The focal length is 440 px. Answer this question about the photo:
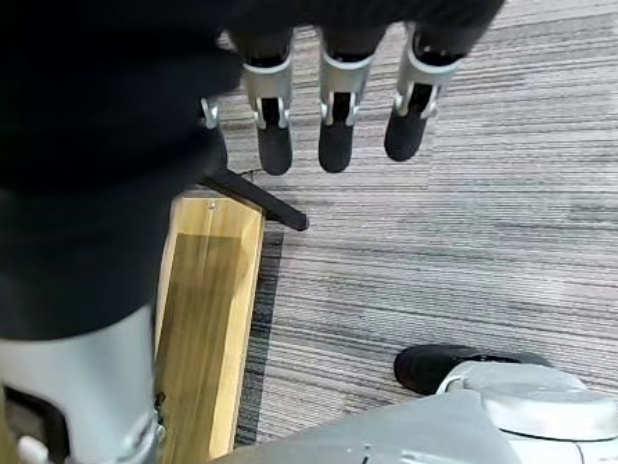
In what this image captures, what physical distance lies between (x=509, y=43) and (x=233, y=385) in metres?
0.59

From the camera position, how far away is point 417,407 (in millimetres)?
189

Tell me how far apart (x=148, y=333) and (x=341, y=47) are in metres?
0.10

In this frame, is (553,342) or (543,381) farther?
(553,342)

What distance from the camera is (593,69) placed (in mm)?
600

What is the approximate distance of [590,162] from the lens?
57.9 cm

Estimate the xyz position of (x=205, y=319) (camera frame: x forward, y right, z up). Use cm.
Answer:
(60.5, -14.7, -12.5)

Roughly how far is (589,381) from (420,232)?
0.25 m

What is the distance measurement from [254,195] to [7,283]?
51.4 centimetres

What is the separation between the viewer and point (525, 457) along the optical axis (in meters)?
0.24

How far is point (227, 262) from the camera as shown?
0.61 metres

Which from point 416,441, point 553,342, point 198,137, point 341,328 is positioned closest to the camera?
point 198,137

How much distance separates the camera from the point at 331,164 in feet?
0.64

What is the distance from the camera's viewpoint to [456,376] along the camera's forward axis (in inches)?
14.53

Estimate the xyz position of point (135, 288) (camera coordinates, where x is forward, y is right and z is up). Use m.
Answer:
(0.054, -0.022, -0.007)

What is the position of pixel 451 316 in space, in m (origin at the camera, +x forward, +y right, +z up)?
(0.594, 0.181, -0.111)

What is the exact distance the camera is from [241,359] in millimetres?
586

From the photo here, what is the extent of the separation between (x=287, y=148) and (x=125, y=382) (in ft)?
0.44

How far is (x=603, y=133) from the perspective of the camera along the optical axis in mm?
581

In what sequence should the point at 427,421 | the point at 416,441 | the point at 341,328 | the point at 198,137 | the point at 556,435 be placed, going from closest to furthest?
the point at 198,137
the point at 416,441
the point at 427,421
the point at 556,435
the point at 341,328

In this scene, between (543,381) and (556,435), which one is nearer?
(556,435)

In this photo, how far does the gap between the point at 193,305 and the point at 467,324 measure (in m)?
0.37

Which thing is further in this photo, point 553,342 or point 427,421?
point 553,342
